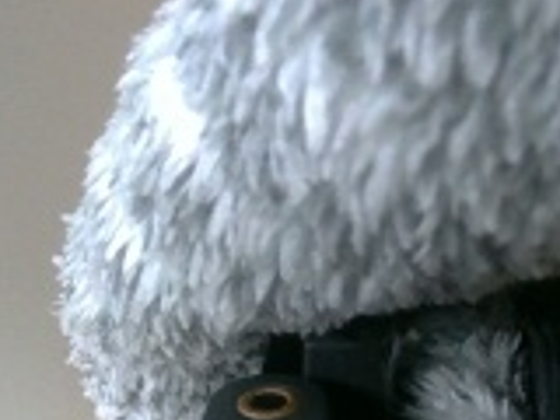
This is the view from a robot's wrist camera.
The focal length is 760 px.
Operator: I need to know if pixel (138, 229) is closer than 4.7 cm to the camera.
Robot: no
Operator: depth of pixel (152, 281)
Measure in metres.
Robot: 0.084
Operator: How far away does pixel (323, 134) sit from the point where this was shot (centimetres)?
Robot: 6.6
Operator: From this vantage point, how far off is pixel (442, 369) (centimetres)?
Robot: 7.9
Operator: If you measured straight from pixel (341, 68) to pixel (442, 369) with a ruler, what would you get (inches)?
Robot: 1.4
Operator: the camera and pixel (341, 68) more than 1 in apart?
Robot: yes
